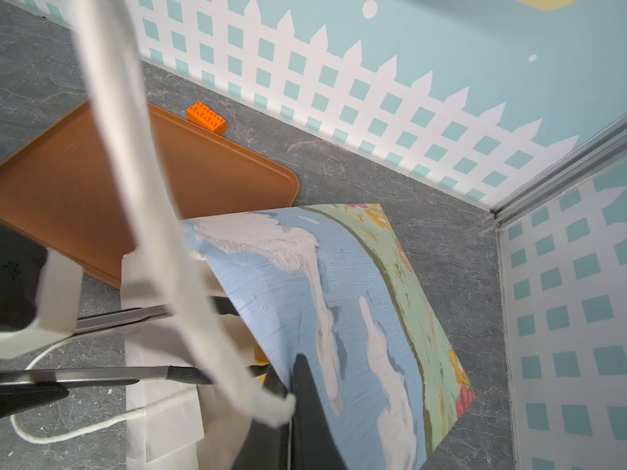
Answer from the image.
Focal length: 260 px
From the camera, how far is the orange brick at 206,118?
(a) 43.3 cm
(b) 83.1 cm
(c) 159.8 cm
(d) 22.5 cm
a
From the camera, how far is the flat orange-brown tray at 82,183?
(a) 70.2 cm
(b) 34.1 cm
b
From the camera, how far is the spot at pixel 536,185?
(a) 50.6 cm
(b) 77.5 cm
a
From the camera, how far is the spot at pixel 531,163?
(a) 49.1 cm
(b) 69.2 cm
a
